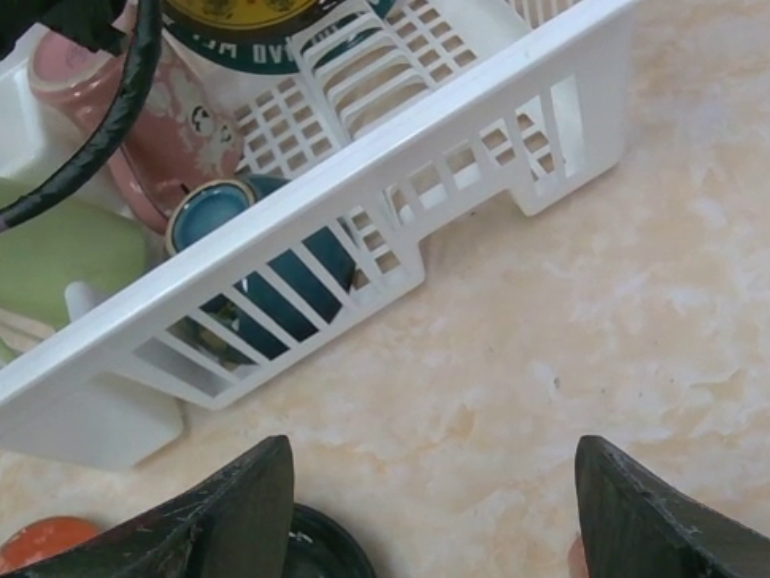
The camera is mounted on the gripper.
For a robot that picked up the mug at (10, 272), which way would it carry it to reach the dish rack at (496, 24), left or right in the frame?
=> right
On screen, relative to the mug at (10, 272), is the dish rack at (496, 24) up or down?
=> up
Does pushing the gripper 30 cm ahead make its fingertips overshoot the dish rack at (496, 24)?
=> no
